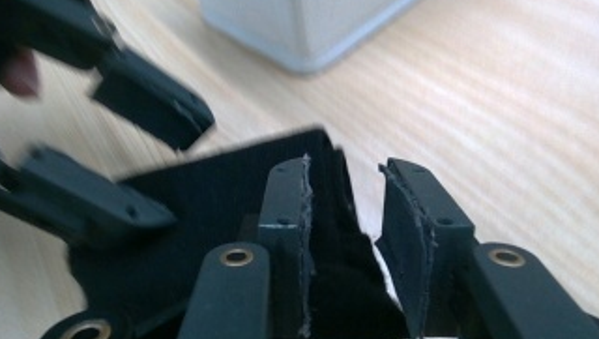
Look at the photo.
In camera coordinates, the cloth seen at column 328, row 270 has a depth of 8.8 cm.
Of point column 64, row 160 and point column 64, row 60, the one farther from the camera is point column 64, row 60.
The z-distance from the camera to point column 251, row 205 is 11.0 cm.
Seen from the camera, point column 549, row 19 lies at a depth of 21.2 cm.
